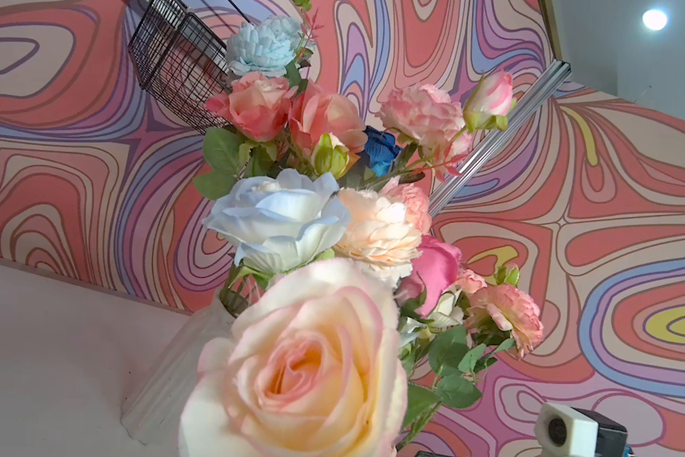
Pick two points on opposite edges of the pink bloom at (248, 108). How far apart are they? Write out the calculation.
Actual span ≈ 5.5 cm
Edge pixels: (236, 127), (269, 78)
Apparent span = √((269 - 236)² + (127 - 78)²) = 59 px
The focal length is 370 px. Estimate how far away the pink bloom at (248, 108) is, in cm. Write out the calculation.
Distance = focal length × actual span / apparent span = 370 × 5.5 / 59 = 34.5 cm
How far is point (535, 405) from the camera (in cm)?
72.9
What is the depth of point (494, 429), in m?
0.765
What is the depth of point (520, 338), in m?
0.382
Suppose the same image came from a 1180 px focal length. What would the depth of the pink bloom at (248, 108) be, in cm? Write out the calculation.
Distance = focal length × actual span / apparent span = 1180 × 5.5 / 59 = 110.0 cm
